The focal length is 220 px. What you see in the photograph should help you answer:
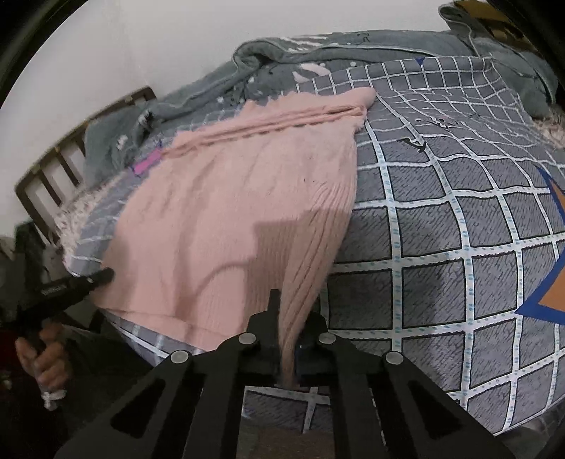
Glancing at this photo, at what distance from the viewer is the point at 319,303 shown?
4.42 inches

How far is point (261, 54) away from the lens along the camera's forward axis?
430 mm

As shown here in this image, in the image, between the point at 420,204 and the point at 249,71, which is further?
the point at 249,71

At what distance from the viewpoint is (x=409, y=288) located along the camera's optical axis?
3.73 inches

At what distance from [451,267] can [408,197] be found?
0.05m

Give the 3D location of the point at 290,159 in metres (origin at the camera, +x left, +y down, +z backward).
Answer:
(-0.003, -0.070, -0.178)

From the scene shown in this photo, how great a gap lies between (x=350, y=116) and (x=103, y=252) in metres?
0.40

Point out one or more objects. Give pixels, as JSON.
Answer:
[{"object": "orange star", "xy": [554, 282]}, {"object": "grey fleecy blanket", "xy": [318, 53]}, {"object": "dark slatted wooden headboard", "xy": [53, 166]}]

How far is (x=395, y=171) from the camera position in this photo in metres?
0.13

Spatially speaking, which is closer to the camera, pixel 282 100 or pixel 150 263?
pixel 150 263

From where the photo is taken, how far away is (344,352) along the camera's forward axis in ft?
0.22

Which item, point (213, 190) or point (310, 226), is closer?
point (310, 226)

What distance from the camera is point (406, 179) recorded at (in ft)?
0.41

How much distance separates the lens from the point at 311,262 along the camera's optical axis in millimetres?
103

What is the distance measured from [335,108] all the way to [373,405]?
0.31m

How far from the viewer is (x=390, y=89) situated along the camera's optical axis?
0.33 m

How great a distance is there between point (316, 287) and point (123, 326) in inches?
7.92

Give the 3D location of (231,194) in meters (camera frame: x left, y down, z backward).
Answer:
(0.047, -0.039, -0.177)
